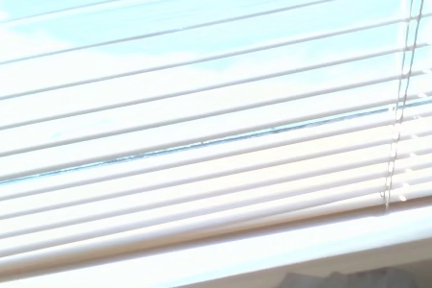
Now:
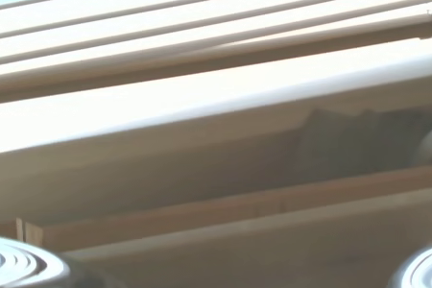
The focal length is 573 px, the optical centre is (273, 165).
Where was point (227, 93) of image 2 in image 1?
[212, 261]
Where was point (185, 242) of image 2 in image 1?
out of view
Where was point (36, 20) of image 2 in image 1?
[51, 217]
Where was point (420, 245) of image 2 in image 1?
out of view
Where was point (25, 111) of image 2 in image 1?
[37, 284]
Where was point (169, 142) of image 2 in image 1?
out of view
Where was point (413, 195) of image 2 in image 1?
out of view
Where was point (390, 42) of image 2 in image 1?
[349, 220]
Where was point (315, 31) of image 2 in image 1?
[284, 215]
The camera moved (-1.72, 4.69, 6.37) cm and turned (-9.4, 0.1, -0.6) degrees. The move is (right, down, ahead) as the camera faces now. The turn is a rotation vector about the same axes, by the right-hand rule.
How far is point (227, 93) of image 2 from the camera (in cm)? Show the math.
Match in image 1: (212, 261)
Lens distortion: small
Corrected for the turn = (212, 261) rotated by (9.4, -0.1, 0.6) degrees = (211, 165)
Shift in y = 165 − 93 = 72 px
Pixels from centre = 165 − 165 = 0 px
Depth = (focal length × move down − pixels from centre × move ahead) ÷ shift = (573 × 4.69 − 0 × 6.37) ÷ 72 = (2687.37 − 0) ÷ 72 = 2687.37 ÷ 72 = 37.3 cm
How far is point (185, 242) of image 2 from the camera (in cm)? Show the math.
Match in image 1: out of view, so can't triangulate
Depth by eye ≈ 26.0 cm
